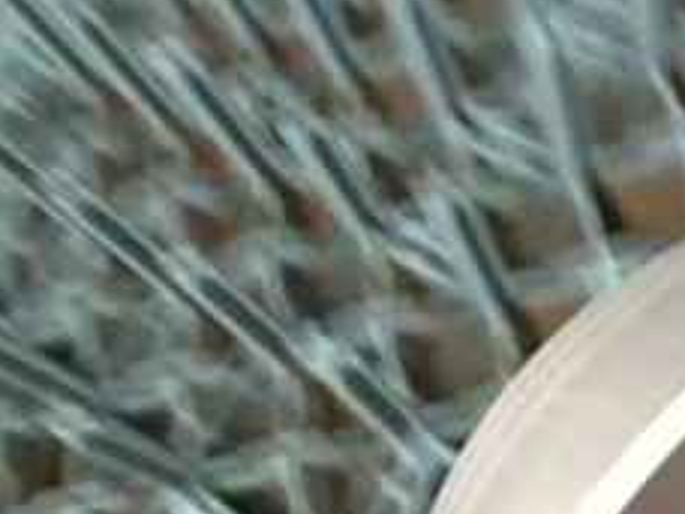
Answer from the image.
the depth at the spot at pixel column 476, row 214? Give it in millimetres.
339mm
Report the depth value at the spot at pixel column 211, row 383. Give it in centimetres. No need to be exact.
34cm
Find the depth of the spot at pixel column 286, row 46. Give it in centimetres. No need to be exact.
39cm
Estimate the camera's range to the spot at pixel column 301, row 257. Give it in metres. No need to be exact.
0.35m
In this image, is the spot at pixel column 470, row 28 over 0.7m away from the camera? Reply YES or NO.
NO
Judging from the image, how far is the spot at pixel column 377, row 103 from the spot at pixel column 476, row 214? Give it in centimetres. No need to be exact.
6cm
